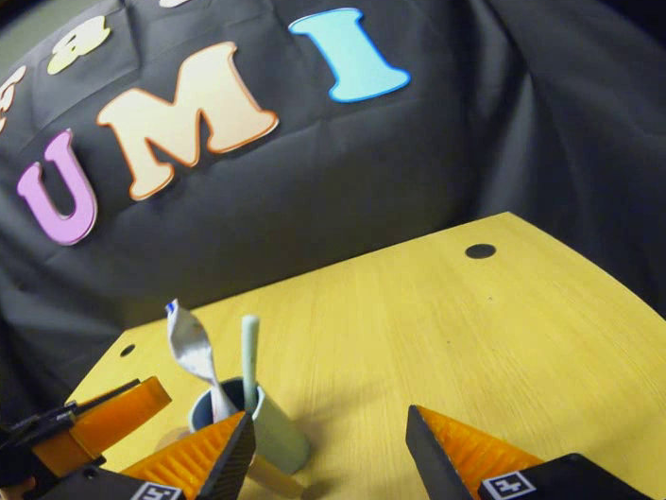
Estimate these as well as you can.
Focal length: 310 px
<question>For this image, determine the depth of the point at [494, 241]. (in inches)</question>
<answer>About 18.2 in</answer>
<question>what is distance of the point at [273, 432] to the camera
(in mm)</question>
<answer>About 185 mm</answer>
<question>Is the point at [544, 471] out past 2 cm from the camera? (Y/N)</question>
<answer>Y</answer>
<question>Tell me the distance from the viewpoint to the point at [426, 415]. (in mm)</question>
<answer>About 120 mm</answer>
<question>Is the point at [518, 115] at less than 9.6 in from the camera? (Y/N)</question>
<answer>N</answer>
